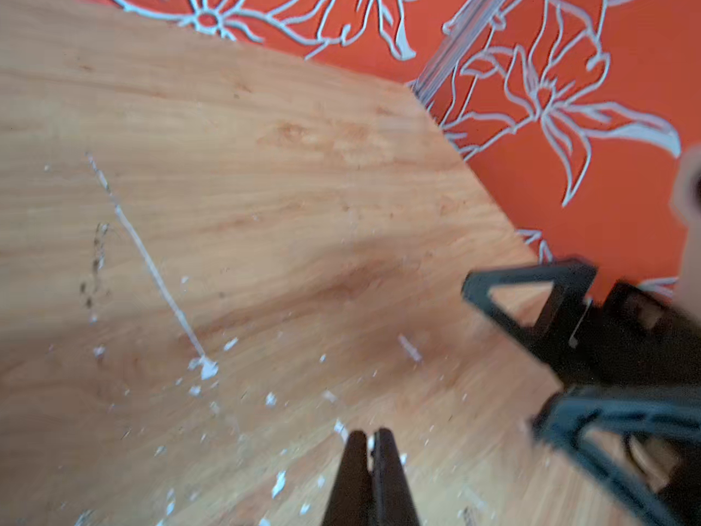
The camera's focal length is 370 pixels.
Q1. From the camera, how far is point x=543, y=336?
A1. 0.222m.

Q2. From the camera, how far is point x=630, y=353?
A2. 0.188m.

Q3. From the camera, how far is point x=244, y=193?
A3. 0.329m.

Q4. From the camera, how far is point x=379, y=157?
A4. 0.497m.

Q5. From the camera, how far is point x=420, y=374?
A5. 0.327m.

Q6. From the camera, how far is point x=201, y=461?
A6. 0.210m.

